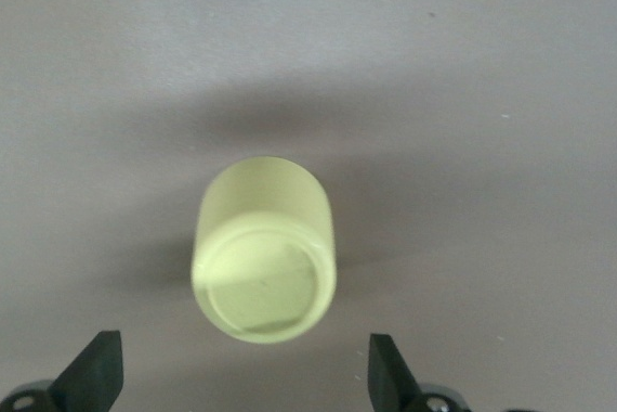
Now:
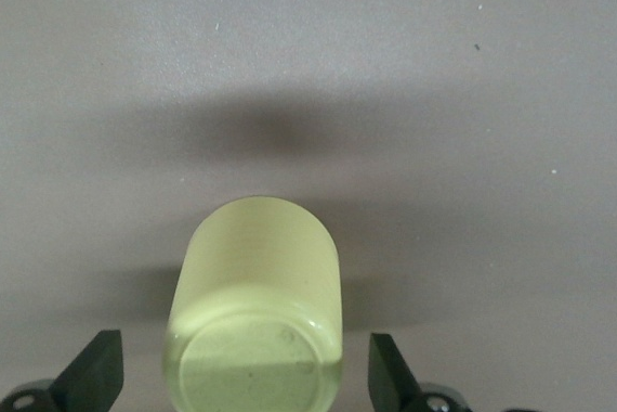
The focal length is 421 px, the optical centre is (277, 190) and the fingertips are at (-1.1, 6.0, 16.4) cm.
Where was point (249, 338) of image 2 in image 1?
[259, 253]
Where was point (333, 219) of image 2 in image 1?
[330, 186]
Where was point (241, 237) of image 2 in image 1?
[247, 185]
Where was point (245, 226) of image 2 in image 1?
[249, 178]
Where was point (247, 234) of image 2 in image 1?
[251, 183]
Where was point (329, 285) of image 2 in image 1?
[323, 217]
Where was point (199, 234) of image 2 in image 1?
[210, 189]
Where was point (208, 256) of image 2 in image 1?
[220, 201]
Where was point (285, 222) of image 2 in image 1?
[283, 172]
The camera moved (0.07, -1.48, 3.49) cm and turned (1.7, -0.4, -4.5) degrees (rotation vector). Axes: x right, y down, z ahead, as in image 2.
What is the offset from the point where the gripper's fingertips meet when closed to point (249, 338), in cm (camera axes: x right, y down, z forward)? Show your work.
Match in image 1: (259, 253)
Lens distortion: small
With the camera's turn undone = (259, 253) rotated by (-1.7, 0.4, 4.5) degrees = (256, 264)
Parallax in y = 264 - 338 = -74 px
Pixels from centre = 264 - 190 = 74 px
Depth = (focal length × move down - pixels from centre × move ahead) / parallax = (421 × (-1.48) - 74 × 3.49) / (-74) = (-623.08 - 258.26) / (-74) = -881.34 / (-74) = 11.9 cm
Right of the camera = (x - centre x) × depth / focal length = (249 - 277) × 11.9 / 421 = -0.8 cm
Down from the camera = (y - centre y) × depth / focal length = (338 - 190) × 11.9 / 421 = 4.2 cm
Offset = (right, down, depth) - fingertips = (-0.8, 4.2, 11.9) - (-1.1, 6.0, 16.4) = (0.3, -1.8, -4.5) cm
Would closing now pinch that exact spot? no
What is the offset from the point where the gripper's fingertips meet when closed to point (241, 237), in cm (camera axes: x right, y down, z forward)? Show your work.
Match in image 1: (247, 185)
Lens distortion: small
With the camera's turn undone = (247, 185) rotated by (-1.7, 0.4, 4.5) degrees = (250, 195)
Parallax in y = 195 - 237 = -42 px
Pixels from centre = 195 - 190 = 5 px
Depth = (focal length × move down - pixels from centre × move ahead) / parallax = (421 × (-1.48) - 5 × 3.49) / (-42) = (-623.08 - 17.45) / (-42) = -640.53 / (-42) = 15.3 cm
Right of the camera = (x - centre x) × depth / focal length = (241 - 277) × 15.3 / 421 = -1.3 cm
Down from the camera = (y - centre y) × depth / focal length = (237 - 190) × 15.3 / 421 = 1.7 cm
Offset = (right, down, depth) - fingertips = (-1.3, 1.7, 15.3) - (-1.1, 6.0, 16.4) = (-0.2, -4.3, -1.1) cm
Would closing now pinch that exact spot? no
